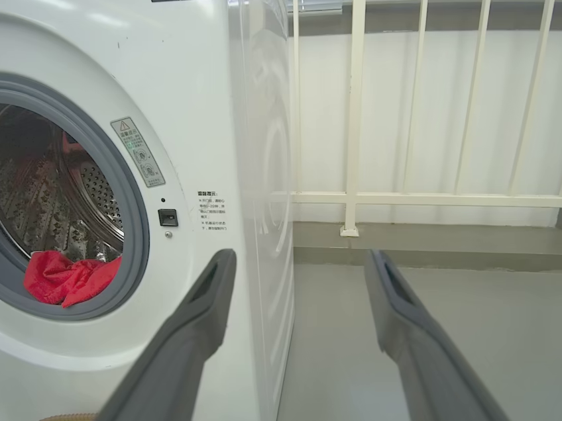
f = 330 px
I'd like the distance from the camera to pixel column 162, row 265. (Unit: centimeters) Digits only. 41.6
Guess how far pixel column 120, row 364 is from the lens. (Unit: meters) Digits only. 0.472
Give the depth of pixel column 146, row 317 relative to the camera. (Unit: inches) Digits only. 17.8
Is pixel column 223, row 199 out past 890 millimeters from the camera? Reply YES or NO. NO
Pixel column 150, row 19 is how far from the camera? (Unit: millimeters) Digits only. 303
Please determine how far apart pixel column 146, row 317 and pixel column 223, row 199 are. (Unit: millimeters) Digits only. 227
